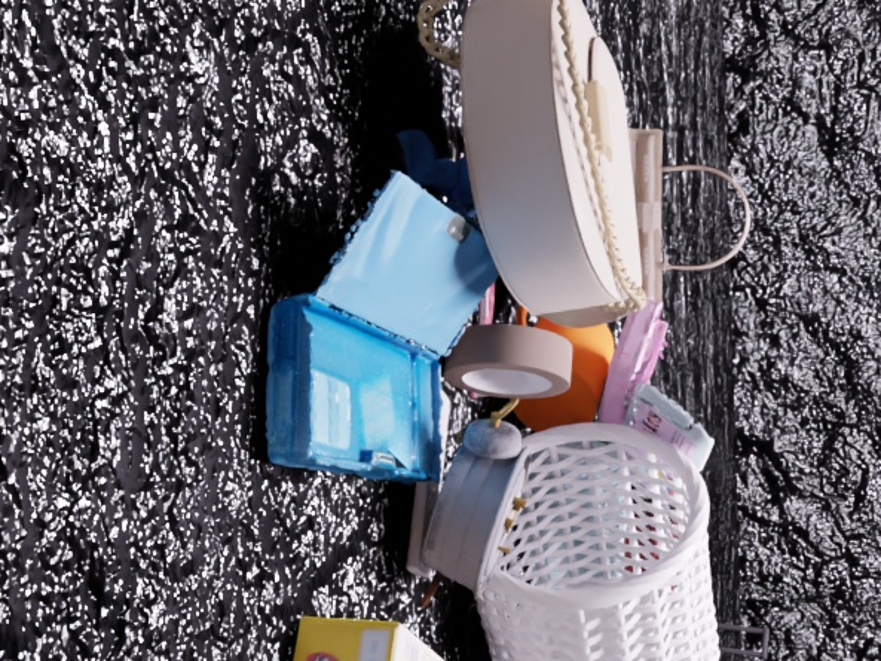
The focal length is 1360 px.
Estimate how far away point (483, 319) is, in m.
1.082
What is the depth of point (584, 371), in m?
1.174
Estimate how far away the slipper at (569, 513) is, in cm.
123.3
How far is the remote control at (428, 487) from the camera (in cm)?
95.5
